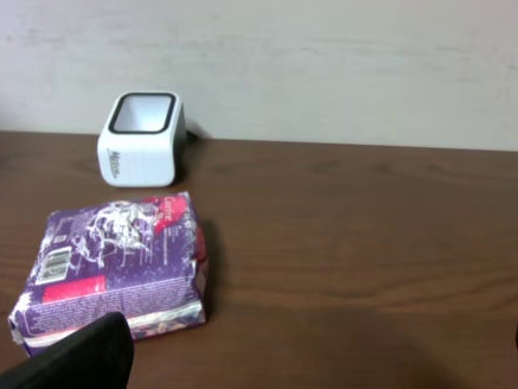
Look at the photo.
Aligning the TCP with the purple box at (x=122, y=257) requires a shift to the left.
In the gripper's forward direction, the gap from the tips to the purple box at (x=122, y=257) measures 0.161 m.
